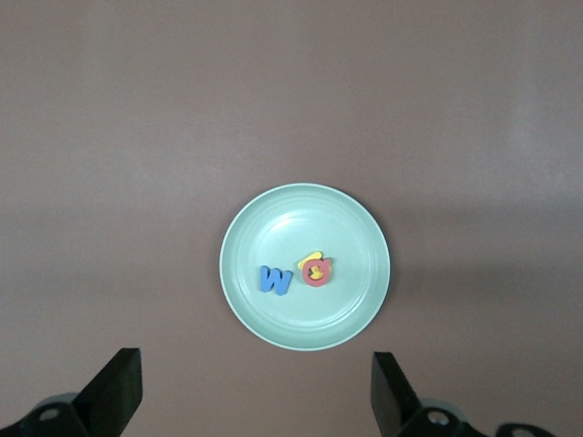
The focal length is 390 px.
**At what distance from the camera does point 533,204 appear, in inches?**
18.0 inches

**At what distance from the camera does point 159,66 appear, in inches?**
19.1 inches

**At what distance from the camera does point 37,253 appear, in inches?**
20.3 inches

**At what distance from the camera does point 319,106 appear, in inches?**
18.6 inches

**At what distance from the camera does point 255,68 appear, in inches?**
18.7 inches

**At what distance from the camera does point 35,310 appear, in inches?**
20.5 inches

